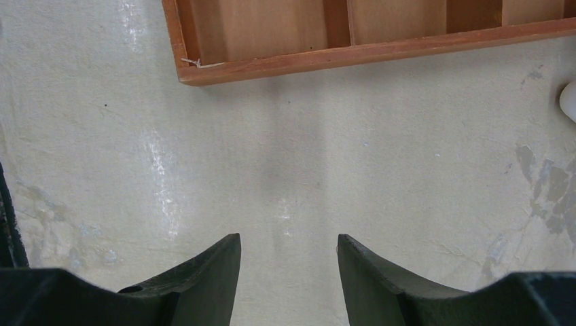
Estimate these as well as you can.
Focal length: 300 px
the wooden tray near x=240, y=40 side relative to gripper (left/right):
left
